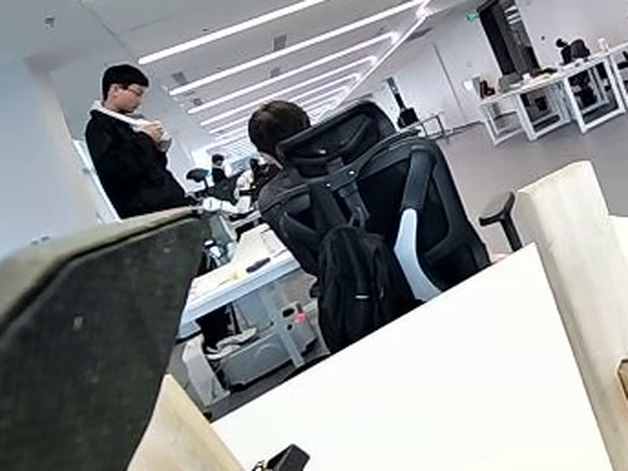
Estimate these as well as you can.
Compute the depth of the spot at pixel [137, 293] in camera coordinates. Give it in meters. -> Approximately 0.085 m.
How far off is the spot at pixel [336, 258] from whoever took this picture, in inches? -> About 51.0 in from the camera.
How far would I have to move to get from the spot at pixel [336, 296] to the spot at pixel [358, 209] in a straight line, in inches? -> It's about 8.3 in.
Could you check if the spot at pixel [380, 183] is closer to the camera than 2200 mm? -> yes
